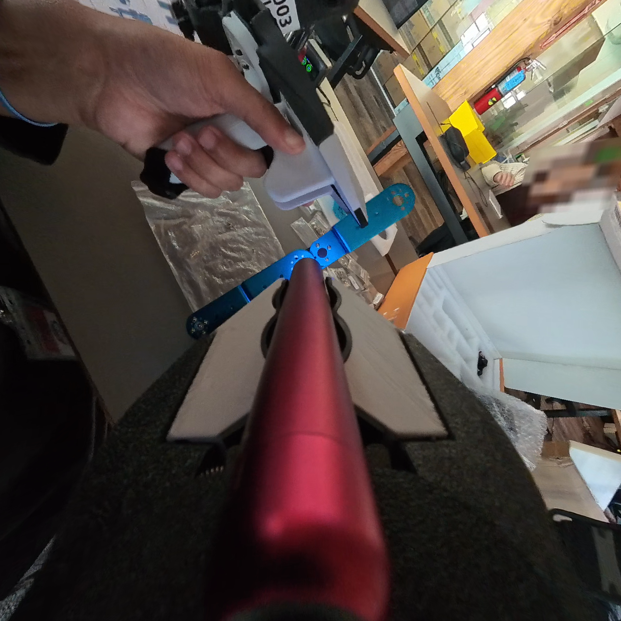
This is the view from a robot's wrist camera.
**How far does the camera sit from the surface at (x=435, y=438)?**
Depth: 2.5 inches.

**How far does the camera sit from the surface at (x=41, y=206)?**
Depth: 9.7 inches.

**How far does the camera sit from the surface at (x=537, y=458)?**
Depth: 17.3 inches.

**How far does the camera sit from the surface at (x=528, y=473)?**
Depth: 2.2 inches.

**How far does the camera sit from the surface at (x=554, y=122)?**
Depth: 178.0 inches.

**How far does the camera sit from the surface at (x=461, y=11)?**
Depth: 119.8 inches.

